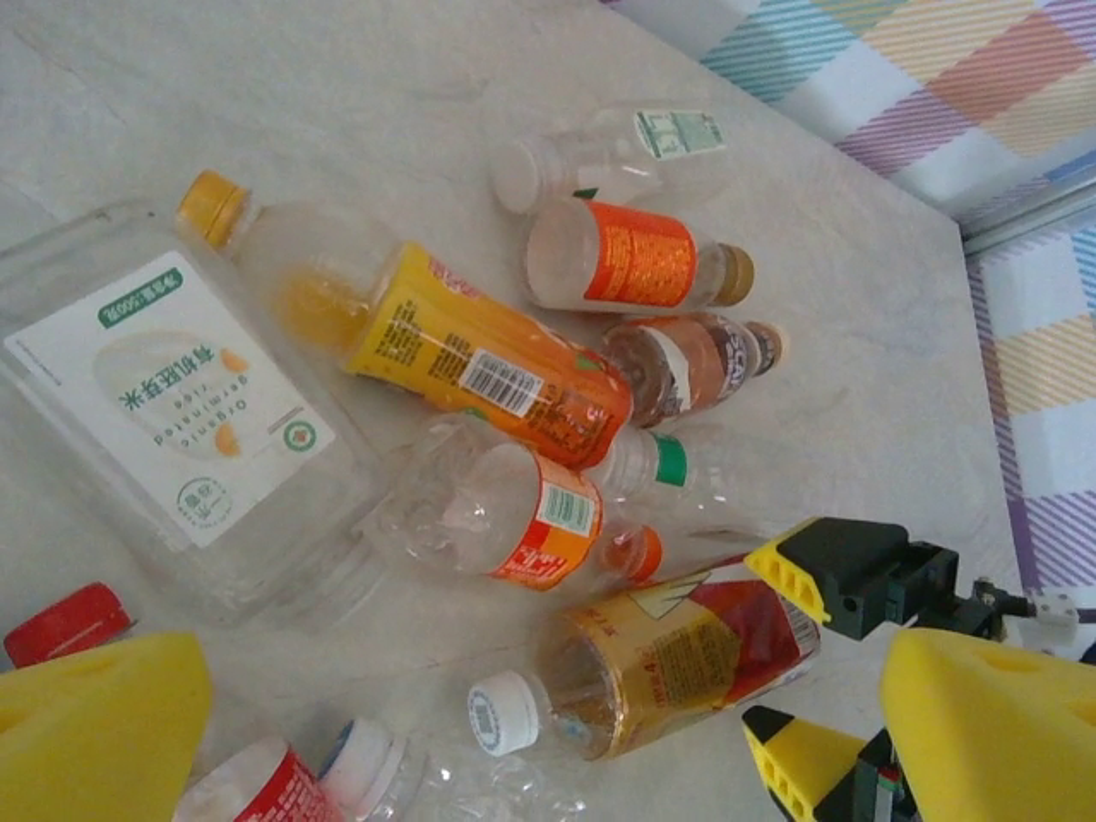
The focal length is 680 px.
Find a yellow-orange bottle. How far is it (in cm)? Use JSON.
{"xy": [363, 295], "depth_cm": 26.5}
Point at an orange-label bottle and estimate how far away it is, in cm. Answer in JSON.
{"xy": [454, 346], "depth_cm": 27.9}
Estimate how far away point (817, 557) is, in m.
0.285
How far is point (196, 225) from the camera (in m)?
0.247
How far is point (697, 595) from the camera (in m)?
0.318
